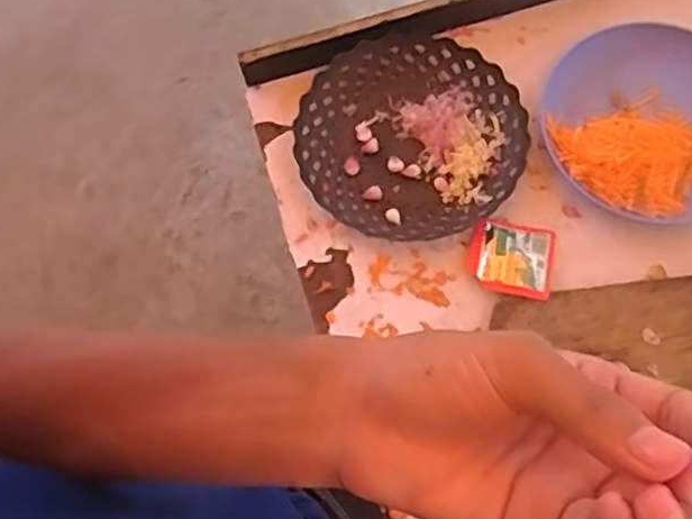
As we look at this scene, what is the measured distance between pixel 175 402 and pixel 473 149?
0.518 metres

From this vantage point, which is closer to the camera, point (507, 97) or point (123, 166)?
point (507, 97)

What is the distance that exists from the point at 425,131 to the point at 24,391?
1.670ft

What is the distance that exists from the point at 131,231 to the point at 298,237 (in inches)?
37.56

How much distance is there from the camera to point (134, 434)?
1.003ft

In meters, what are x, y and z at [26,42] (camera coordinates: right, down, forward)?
(-0.830, -0.567, 1.953)

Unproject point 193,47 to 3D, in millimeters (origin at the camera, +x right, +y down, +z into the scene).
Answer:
(-364, -510, 1782)

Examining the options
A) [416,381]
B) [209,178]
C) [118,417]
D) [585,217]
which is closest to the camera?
[416,381]

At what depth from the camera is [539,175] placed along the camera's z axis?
73.7 cm

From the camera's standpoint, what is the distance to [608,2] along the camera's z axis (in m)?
0.802

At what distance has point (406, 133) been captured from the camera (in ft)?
2.497

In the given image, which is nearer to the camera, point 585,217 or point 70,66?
point 585,217

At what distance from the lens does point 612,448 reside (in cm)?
20.5

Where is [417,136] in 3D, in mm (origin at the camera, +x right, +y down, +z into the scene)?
(74, -127, 755)

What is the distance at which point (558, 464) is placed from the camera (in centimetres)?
24.9

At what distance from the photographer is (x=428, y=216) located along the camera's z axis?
73.6 cm

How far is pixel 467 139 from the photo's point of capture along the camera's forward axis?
2.464 feet

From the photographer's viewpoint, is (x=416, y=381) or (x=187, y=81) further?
(x=187, y=81)

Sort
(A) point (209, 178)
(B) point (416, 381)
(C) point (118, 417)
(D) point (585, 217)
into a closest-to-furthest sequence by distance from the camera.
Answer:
(B) point (416, 381) < (C) point (118, 417) < (D) point (585, 217) < (A) point (209, 178)

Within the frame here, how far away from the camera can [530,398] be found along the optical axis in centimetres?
22.3

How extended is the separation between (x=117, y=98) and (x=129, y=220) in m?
0.317

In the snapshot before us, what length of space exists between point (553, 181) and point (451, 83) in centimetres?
15.4

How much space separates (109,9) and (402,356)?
6.185 feet
